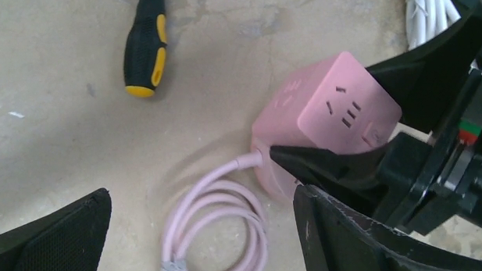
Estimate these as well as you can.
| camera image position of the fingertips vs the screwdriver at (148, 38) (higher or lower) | lower |
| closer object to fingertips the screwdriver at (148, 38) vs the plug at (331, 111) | the plug |
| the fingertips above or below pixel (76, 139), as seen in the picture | below |
